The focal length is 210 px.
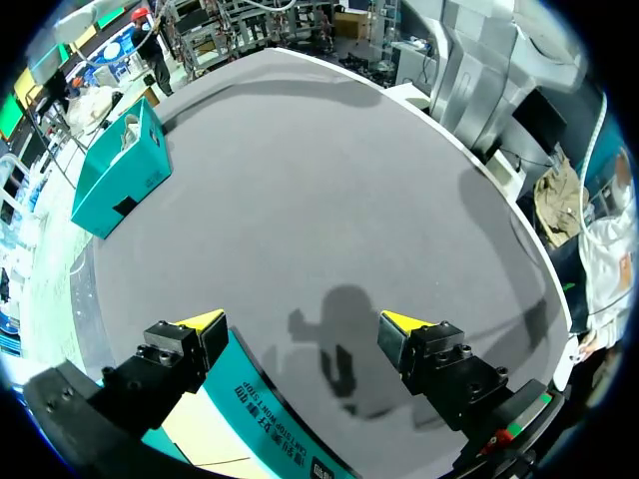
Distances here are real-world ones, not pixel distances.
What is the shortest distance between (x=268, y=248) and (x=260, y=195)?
0.11 m

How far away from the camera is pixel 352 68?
1.96 meters

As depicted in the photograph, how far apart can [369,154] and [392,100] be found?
0.26 metres

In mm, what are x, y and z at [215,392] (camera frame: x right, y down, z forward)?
(-96, 151, 151)

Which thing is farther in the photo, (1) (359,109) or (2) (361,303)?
(1) (359,109)

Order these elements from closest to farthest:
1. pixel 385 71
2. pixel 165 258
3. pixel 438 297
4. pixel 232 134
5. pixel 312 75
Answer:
pixel 438 297 → pixel 165 258 → pixel 232 134 → pixel 312 75 → pixel 385 71

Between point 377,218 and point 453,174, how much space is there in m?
0.22

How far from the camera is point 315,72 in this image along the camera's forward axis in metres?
0.56

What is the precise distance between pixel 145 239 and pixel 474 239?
68.1 cm

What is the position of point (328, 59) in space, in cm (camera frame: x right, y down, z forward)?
(21.5, -241.4, 207.1)

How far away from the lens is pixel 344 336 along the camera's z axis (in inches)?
10.98

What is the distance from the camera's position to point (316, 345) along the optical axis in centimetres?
27.7

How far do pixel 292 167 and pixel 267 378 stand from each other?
0.37m

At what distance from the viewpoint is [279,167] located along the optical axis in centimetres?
39.5

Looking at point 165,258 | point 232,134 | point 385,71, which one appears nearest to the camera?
point 165,258

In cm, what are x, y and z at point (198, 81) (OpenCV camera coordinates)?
(-52.3, -71.9, 65.3)

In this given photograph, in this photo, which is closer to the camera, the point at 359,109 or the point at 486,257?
the point at 486,257

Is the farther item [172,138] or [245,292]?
[172,138]

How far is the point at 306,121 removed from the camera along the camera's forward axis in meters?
0.44

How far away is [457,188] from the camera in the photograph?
354mm

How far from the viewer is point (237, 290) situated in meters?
0.31

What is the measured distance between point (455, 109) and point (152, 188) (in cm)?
97.3

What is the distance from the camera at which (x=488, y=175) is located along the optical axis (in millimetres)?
367
